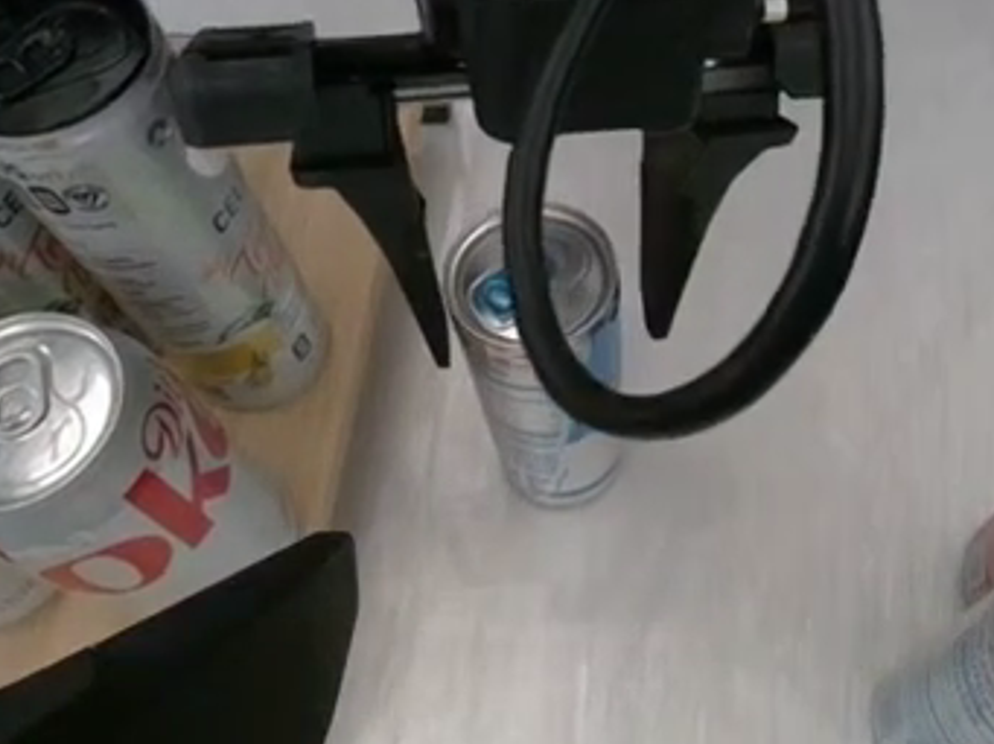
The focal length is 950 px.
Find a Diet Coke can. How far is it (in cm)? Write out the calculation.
Location: (71, 459)
Opposite edges: (12, 555), (179, 388)
Size in pixels = √((179 − 12)² + (555 − 388)²) = 236 px
True size ≈ 5.6 cm
Distance from the camera = focal length × true size ÷ size in pixels = 950 × 5.6 ÷ 236 = 22.5 cm
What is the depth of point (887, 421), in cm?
39.9
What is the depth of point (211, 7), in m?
0.523
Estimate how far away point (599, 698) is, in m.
0.354
